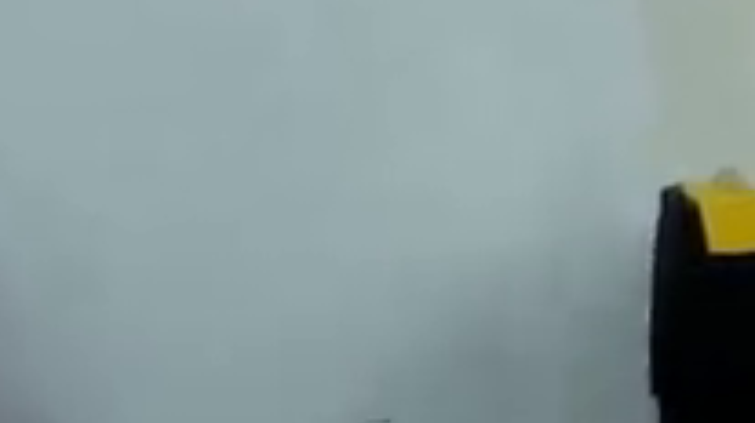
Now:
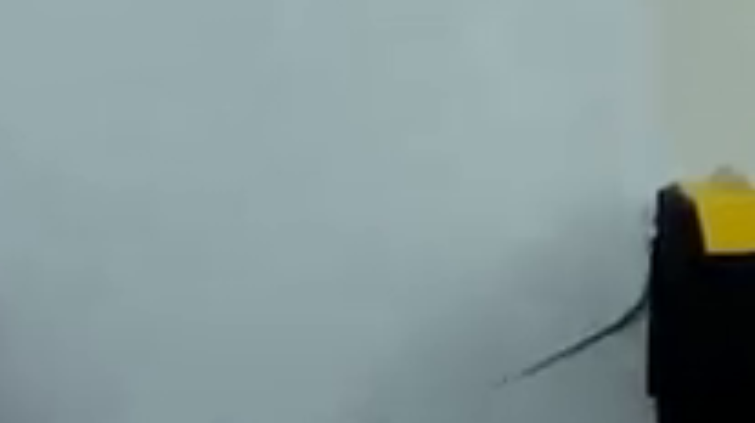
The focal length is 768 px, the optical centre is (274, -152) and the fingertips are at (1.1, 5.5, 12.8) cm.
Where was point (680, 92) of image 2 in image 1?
[658, 131]
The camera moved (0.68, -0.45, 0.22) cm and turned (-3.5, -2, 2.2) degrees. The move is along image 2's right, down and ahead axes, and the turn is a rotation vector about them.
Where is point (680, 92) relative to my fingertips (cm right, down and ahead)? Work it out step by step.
Match in image 1: (658, 131)
Lens distortion: too large to triangulate
Depth by eye ≈ 14.3 cm
Right of the camera ≈ 8.7 cm
Down from the camera ≈ 5.3 cm
Offset = (right, down, depth) − fingertips = (8.7, 5.3, 14.3) − (1.1, 5.5, 12.8) = (7.6, -0.2, 1.5) cm
Between the fingers? no
